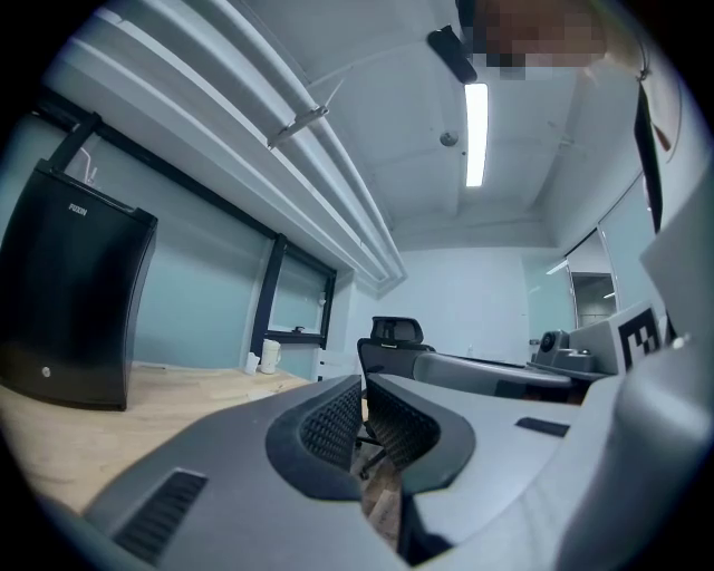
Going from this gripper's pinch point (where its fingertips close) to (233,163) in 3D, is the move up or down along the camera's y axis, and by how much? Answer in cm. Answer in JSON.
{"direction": "up", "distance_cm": 78.6}

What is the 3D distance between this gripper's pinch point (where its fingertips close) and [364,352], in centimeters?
104.5

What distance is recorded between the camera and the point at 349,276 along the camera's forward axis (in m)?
2.084

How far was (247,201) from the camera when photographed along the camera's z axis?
37.85 inches

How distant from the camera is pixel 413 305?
8.536 feet

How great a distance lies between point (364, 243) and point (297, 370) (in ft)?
5.166

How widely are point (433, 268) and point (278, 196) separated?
7.946ft

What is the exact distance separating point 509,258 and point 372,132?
2.705 meters

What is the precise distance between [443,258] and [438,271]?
0.834 ft

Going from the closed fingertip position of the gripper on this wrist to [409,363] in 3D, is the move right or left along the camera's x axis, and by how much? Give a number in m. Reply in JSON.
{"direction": "right", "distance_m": 0.281}

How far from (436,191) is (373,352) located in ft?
8.906

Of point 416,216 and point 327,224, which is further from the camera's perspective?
point 416,216

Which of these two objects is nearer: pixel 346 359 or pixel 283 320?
pixel 346 359

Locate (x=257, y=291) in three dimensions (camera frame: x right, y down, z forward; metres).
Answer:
(-0.854, 0.043, 1.271)

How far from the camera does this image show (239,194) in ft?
2.919

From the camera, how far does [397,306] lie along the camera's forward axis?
2698 millimetres

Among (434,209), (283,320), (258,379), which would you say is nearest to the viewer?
(258,379)

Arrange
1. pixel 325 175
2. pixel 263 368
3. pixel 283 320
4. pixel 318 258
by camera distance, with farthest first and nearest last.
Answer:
pixel 318 258 → pixel 283 320 → pixel 325 175 → pixel 263 368

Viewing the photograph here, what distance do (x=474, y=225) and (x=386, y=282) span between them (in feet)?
6.196

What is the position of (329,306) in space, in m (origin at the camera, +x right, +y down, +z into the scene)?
(-0.373, 0.244, 2.048)

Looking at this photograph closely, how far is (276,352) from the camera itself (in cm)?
84.7

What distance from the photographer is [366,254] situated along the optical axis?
2136 mm

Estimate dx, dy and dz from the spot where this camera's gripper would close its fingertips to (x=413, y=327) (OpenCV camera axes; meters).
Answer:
(0.304, 0.185, 0.829)

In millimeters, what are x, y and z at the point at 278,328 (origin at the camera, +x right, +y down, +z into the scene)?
(-757, 391, 1448)

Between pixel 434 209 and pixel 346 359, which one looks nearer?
pixel 346 359

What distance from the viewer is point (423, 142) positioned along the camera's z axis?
5.517 ft

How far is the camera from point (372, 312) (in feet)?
8.740
